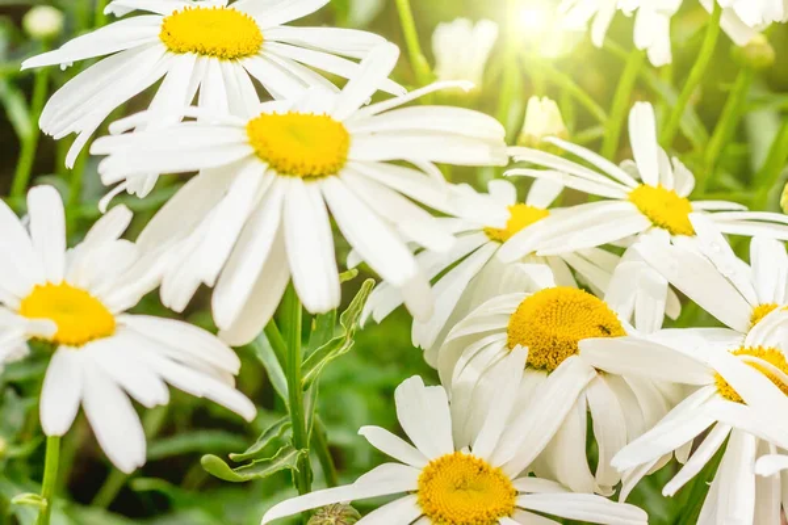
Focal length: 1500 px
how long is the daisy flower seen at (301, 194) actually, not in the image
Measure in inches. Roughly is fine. About 3 inches.
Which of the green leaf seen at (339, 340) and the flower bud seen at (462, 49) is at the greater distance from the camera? The flower bud.
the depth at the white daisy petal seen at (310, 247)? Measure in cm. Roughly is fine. About 30 centimeters.
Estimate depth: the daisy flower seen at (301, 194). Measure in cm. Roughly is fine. About 31 centimeters.
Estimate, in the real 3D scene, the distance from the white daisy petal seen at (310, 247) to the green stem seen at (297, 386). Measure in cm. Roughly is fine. About 5 centimeters.
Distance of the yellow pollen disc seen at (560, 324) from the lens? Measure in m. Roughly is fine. About 0.35 meters.
